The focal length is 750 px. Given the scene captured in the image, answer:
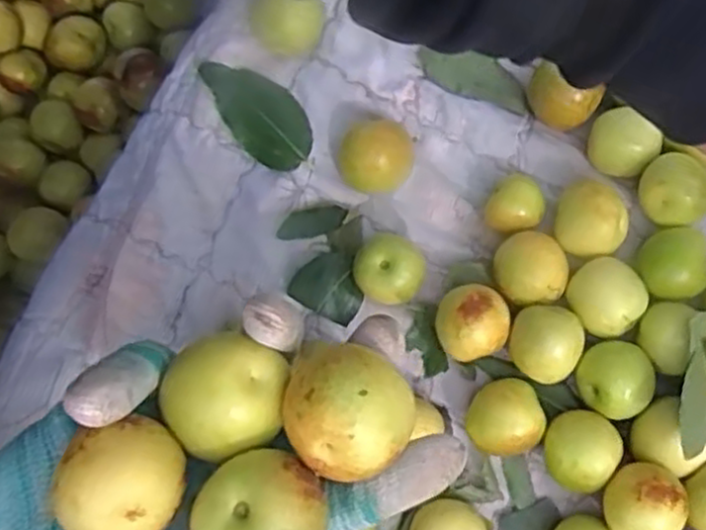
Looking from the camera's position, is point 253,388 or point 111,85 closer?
point 253,388

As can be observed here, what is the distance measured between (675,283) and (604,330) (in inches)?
1.64

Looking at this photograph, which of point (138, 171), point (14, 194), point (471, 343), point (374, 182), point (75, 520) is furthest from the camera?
point (14, 194)

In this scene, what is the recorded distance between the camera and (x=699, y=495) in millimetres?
311

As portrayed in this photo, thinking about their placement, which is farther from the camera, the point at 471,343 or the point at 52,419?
the point at 471,343

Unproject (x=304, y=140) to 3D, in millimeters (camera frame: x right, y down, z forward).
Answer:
(-24, -63, 392)

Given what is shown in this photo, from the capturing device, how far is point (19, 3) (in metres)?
0.63

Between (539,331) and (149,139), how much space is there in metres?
0.23

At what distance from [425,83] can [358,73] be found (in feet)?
0.12

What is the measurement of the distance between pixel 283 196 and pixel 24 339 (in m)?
0.14

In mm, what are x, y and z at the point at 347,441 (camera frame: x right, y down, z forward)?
(-1, 51, 218)

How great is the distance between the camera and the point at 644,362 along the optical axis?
327 mm

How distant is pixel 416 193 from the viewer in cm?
38.8

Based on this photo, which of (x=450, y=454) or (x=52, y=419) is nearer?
(x=450, y=454)

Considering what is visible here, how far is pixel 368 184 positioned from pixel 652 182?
13.8 cm

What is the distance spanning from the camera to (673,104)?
21.5cm

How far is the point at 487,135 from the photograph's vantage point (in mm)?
384

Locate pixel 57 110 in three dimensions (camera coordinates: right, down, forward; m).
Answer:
(-0.217, -0.116, 0.600)

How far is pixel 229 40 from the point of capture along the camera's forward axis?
0.41 meters

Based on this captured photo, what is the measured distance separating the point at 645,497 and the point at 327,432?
0.526 feet

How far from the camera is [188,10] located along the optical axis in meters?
0.59

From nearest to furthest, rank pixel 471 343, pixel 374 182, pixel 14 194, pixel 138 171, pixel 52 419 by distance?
pixel 52 419 < pixel 471 343 < pixel 374 182 < pixel 138 171 < pixel 14 194

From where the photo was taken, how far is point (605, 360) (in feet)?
1.08
